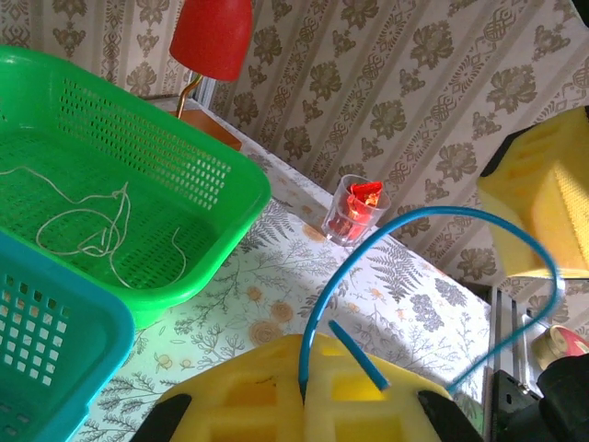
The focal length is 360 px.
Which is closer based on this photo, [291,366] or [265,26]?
[291,366]

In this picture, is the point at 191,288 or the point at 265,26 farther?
the point at 265,26

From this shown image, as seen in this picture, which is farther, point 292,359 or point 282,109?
point 282,109

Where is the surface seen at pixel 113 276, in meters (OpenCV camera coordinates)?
(-0.184, 0.055, 0.356)

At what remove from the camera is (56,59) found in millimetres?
449

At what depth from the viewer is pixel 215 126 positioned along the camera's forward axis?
66.2cm

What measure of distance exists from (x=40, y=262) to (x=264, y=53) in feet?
2.008

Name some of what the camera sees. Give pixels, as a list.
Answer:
- thin blue cable (443,211)
- cream cable (92,230)

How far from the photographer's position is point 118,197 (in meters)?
0.441

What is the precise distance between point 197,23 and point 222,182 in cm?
18.1

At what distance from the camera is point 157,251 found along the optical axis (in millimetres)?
404

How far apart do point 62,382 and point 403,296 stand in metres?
0.429

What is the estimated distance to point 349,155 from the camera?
2.315ft

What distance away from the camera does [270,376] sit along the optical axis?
7.1 cm

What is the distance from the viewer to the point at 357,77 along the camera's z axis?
64.3cm

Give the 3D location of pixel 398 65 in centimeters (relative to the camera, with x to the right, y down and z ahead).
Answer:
(17.0, -26.4, 60.4)

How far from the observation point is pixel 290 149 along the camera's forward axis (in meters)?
0.764

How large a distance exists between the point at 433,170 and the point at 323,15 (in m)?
0.338
